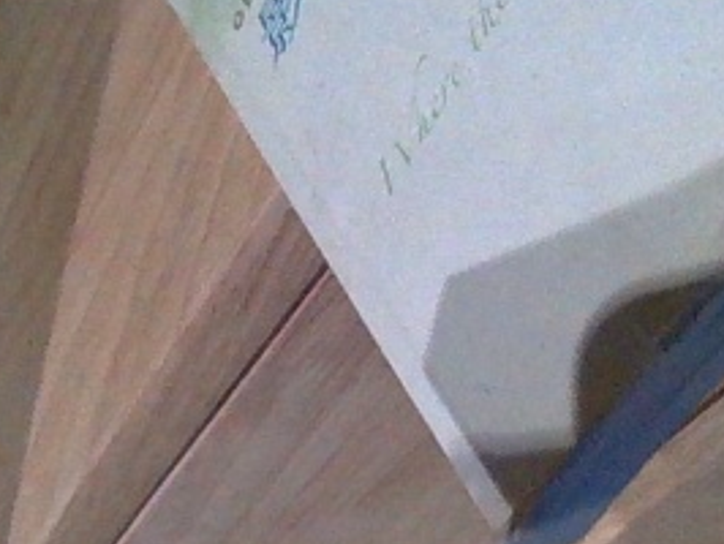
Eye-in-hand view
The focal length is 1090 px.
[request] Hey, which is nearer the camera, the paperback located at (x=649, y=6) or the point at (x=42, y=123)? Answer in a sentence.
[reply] The paperback located at (x=649, y=6) is closer.
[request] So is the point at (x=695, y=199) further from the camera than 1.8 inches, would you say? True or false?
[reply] True
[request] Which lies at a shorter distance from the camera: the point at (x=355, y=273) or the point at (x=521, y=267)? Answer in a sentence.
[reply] The point at (x=521, y=267) is nearer.
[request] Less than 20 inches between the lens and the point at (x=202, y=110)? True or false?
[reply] True
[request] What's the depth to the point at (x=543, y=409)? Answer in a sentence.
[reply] Its depth is about 4.3 inches.
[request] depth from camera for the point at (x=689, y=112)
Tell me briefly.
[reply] About 3.9 inches from the camera.
